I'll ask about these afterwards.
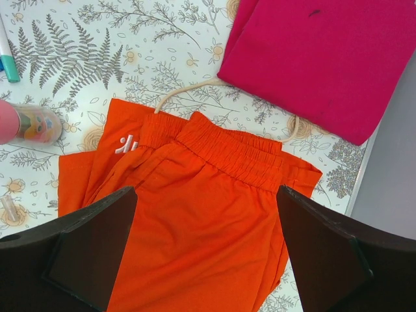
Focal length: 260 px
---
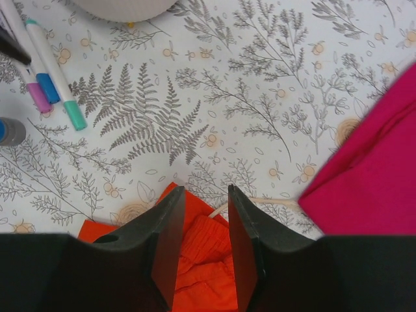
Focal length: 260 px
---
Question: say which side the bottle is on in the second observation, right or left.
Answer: left

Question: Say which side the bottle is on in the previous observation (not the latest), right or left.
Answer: left

